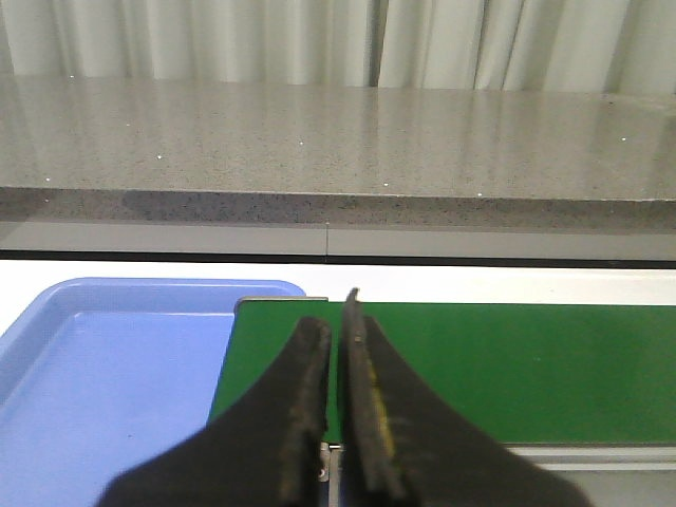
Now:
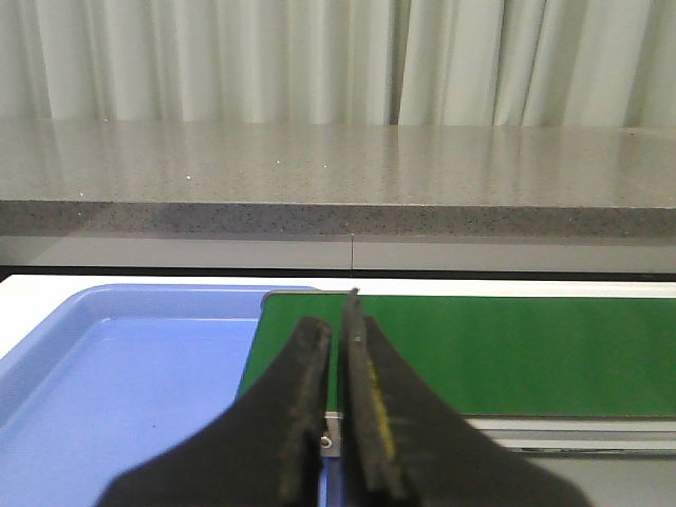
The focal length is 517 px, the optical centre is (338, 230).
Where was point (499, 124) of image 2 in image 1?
[480, 87]
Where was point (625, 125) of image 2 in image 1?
[605, 90]
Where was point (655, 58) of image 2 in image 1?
[640, 22]
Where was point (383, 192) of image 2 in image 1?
[360, 179]
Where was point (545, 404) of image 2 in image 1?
[504, 429]
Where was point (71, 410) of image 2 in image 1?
[47, 418]
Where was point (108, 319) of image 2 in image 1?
[80, 314]
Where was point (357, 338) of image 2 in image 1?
on the gripper
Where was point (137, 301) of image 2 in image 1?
[110, 296]
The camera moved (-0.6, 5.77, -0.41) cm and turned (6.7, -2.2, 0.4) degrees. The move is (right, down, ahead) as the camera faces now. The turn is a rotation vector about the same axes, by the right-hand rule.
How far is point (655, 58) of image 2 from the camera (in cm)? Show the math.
Match in image 1: (640, 22)
Lens distortion: small
Corrected for the turn = (640, 22) rotated by (-6.7, 2.2, -0.4) degrees = (653, 83)
Disparity in y = 83 - 58 = 25 px
Pixels from centre = 83 - 230 = -147 px
Depth = (focal length * move down - pixels from centre * move ahead) / disparity = (517 * 5.77 - (-147) * (-0.41)) / 25 = (2983.09 - 60.27) / 25 = 2922.82 / 25 = 116.9 cm
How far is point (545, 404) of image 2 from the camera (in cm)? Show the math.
Match in image 1: (504, 429)
Lens distortion: small
Corrected for the turn = (504, 429) rotated by (-6.7, 2.2, -0.4) degrees = (538, 504)
Disparity in y = 504 - 404 = 100 px
Pixels from centre = 504 - 230 = 274 px
Depth = (focal length * move down - pixels from centre * move ahead) / disparity = (517 * 5.77 - 274 * (-0.41)) / 100 = (2983.09 - (-112.34)) / 100 = 3095.43 / 100 = 31.0 cm
